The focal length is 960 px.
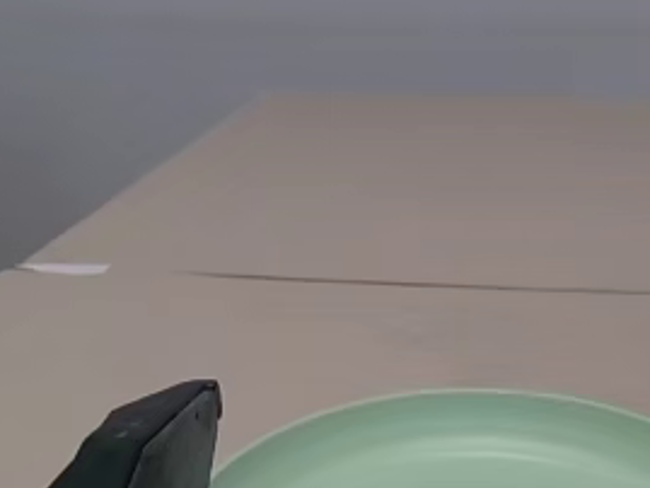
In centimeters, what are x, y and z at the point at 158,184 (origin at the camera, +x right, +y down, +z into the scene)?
(-12.8, -4.4, 77.1)

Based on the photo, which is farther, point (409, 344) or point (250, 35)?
point (250, 35)

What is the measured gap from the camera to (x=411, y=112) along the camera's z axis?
3.314 ft

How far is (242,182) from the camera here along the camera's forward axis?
77.0cm

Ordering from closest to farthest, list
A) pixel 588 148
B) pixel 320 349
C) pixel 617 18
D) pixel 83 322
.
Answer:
pixel 320 349, pixel 83 322, pixel 588 148, pixel 617 18

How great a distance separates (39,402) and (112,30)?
129.5 cm

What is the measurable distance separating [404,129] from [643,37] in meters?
0.69

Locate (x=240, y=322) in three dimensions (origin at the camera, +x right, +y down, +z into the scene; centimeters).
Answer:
(-4.3, 4.2, 49.7)

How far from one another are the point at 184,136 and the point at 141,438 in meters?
1.59

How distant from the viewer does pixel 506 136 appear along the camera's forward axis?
89.4cm

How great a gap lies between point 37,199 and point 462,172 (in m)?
1.17

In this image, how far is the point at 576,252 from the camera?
57.4 centimetres

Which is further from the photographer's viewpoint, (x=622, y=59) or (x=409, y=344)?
(x=622, y=59)

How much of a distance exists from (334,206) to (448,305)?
0.675 ft

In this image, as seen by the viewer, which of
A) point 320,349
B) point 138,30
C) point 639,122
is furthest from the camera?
point 138,30

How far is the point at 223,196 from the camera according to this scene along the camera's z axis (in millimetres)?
733

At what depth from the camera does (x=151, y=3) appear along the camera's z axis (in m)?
1.60

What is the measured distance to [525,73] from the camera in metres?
1.51

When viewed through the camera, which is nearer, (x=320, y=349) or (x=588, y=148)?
(x=320, y=349)

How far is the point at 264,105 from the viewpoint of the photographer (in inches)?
42.67

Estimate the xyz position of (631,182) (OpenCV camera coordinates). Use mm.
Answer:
(238, -48, 723)

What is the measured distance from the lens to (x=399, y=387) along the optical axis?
1.363 ft

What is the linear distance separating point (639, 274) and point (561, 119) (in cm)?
44.5
